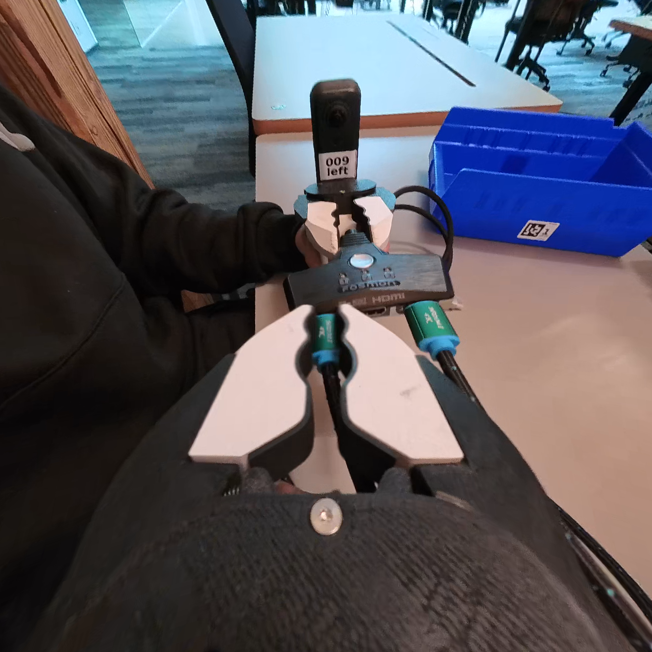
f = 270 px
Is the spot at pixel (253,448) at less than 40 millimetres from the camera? no
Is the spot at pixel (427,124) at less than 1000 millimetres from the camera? yes
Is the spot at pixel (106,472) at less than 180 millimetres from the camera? no
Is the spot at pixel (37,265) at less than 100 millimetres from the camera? no
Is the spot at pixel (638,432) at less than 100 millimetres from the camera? no
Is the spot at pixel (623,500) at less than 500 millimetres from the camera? yes
